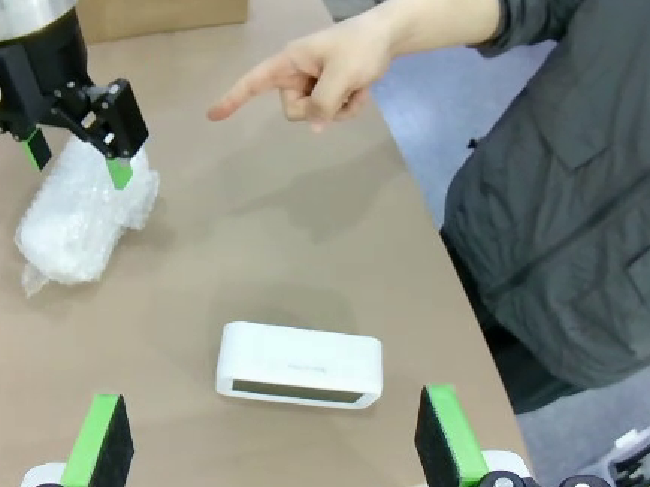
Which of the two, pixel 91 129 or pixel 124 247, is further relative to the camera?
pixel 124 247

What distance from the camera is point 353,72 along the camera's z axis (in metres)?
0.45

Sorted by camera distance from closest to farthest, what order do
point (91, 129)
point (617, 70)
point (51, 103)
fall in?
point (51, 103) < point (91, 129) < point (617, 70)

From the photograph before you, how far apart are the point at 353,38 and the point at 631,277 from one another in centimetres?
36.2

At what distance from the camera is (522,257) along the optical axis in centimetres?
62.1

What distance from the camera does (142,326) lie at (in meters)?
0.48

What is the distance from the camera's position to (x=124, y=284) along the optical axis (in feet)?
1.64

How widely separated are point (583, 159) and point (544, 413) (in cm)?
121.6

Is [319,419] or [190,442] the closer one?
[190,442]

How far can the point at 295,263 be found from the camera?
0.55 m

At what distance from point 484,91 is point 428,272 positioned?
1.81 metres

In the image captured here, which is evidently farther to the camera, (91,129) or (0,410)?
(0,410)

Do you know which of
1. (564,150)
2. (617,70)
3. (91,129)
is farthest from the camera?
(564,150)

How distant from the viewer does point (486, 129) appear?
80.84 inches

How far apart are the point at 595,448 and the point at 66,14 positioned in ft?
5.71

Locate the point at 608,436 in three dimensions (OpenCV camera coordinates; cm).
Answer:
(92.1, 60.5, 150.6)

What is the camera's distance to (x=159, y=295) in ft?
1.65

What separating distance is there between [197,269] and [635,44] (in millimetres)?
484

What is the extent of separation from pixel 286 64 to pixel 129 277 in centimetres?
25.1

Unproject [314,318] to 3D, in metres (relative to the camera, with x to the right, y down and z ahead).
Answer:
(-0.010, 0.073, 0.523)

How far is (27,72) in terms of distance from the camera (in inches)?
12.53

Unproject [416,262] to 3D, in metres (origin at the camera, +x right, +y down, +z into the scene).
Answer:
(0.098, 0.020, 0.576)

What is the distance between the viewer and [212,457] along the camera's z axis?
439mm
